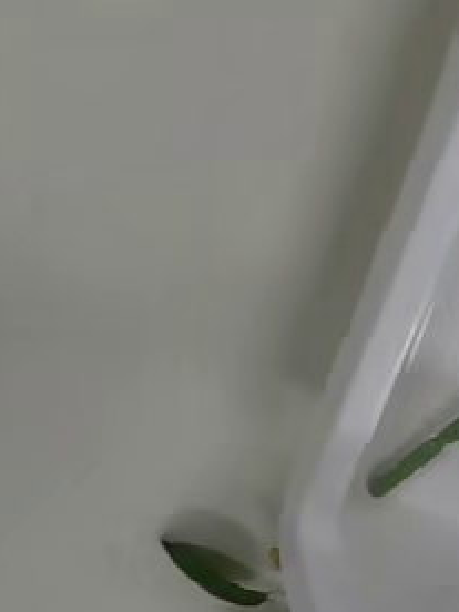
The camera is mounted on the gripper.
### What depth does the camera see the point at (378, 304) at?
About 25.2 cm from the camera.

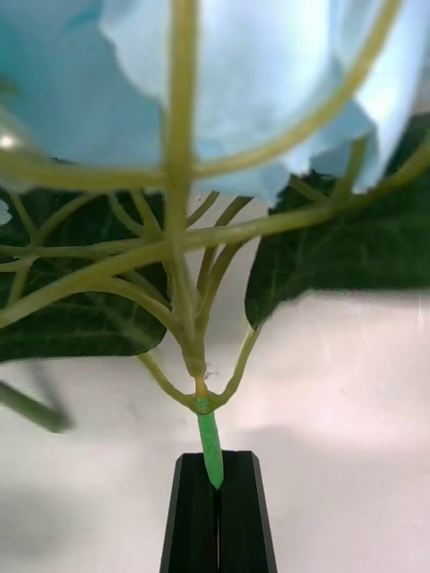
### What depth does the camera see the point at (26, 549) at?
About 14.1 cm from the camera.

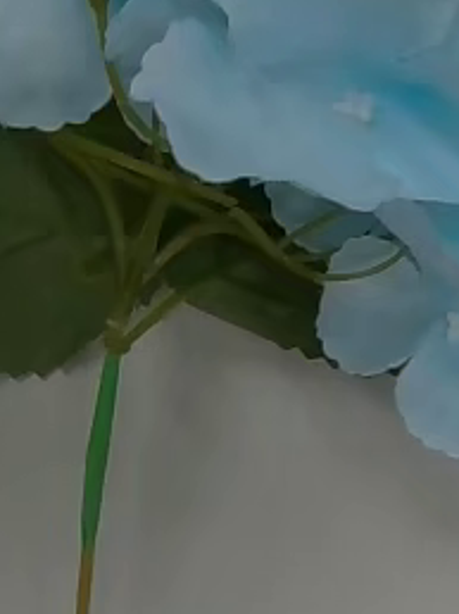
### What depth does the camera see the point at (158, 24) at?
About 13.5 cm from the camera.

